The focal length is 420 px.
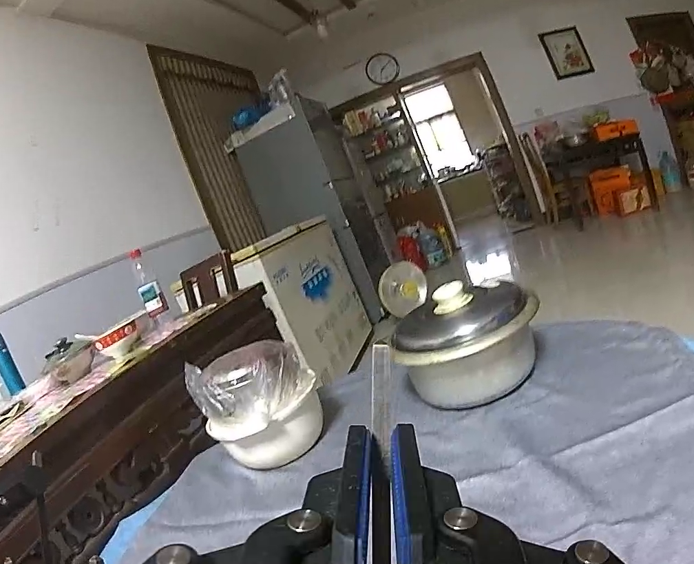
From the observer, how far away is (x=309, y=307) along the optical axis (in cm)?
212.3

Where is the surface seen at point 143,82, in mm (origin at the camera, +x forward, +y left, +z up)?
(2338, 1341, 1333)

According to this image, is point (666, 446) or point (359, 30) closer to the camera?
point (666, 446)

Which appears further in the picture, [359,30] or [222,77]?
[359,30]

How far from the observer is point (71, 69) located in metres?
1.752

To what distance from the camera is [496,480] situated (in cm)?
35.9

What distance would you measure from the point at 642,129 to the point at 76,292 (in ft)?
16.484

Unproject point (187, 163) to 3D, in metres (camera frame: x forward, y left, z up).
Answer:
(2.589, 1.052, 0.796)

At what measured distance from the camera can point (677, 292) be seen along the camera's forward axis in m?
1.635

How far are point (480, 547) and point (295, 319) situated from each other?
6.256 feet

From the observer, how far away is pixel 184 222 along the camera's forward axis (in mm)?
2409

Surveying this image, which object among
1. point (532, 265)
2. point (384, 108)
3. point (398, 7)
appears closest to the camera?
point (532, 265)

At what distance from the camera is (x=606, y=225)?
323.7 cm

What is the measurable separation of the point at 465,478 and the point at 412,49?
467.7 centimetres

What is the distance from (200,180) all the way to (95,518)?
2.490 meters

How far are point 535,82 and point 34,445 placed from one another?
188.78 inches

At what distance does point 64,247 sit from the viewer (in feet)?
5.147

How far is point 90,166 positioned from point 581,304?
2.652 metres

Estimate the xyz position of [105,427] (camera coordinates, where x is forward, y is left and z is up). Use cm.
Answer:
(55.6, 38.2, -21.4)

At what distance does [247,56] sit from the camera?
3653 millimetres

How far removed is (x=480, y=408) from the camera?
49.7 cm

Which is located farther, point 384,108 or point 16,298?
point 384,108

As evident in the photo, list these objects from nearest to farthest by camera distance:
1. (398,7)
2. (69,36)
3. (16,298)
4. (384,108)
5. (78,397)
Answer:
1. (78,397)
2. (16,298)
3. (69,36)
4. (398,7)
5. (384,108)
